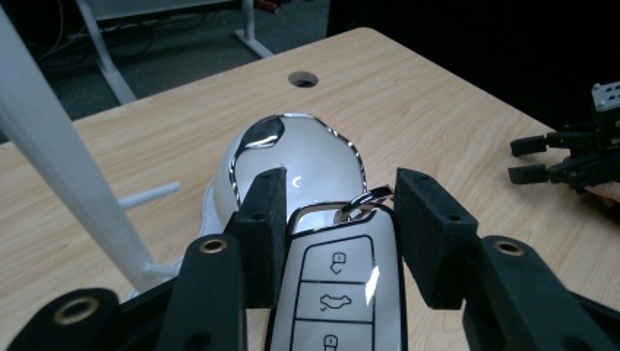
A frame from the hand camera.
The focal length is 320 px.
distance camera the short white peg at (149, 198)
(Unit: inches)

7.8 in.

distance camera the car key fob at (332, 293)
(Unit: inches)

3.4 in.

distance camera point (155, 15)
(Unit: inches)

72.3 in.

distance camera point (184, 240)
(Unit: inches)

12.3 in.

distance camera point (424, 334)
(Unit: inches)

11.0 in.

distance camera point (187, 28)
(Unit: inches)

74.5 in.

